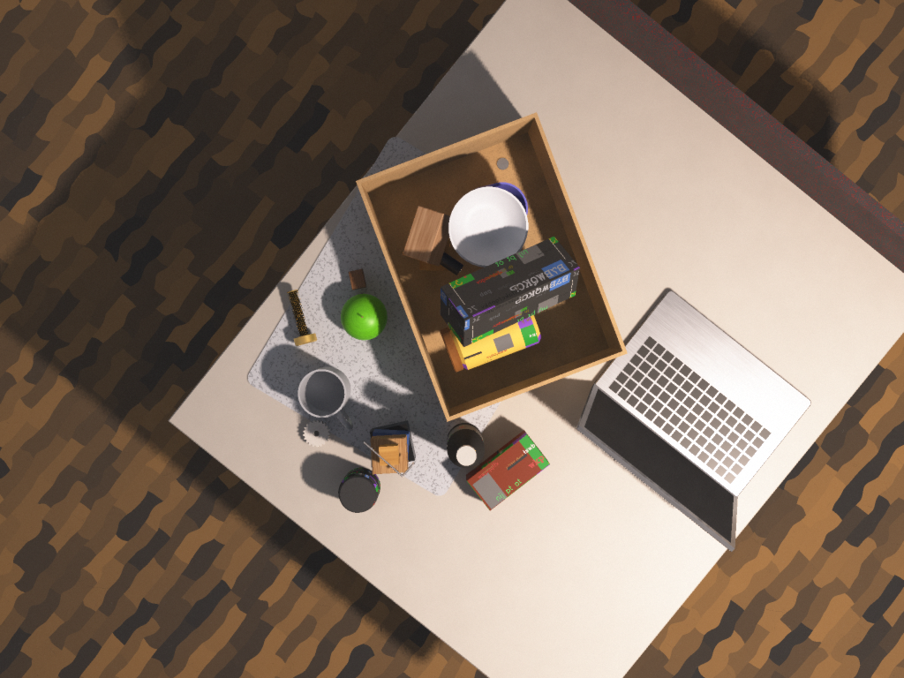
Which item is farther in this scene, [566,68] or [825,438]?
[825,438]

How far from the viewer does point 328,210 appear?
275.5 centimetres

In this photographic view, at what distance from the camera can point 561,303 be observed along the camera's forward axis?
2.134 metres

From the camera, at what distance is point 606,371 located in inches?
83.86

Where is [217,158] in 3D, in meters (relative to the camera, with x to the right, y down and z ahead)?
(-0.510, -0.393, 2.753)

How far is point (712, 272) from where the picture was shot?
2.139 metres

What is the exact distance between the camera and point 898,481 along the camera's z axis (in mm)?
2768

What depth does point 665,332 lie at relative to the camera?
83.81 inches

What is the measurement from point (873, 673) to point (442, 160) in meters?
1.563

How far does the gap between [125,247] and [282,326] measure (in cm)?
77.1

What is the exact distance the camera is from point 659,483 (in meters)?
1.974

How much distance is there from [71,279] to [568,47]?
4.118 feet

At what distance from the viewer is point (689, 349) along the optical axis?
2.129m

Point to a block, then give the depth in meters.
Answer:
(387,440), 1.968 meters

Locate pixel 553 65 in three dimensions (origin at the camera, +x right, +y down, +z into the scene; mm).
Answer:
(170, -460, 2131)

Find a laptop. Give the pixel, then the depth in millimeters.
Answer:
(690,413), 2131 millimeters

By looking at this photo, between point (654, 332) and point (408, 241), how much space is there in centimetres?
45.1

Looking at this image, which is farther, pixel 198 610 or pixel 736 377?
pixel 198 610
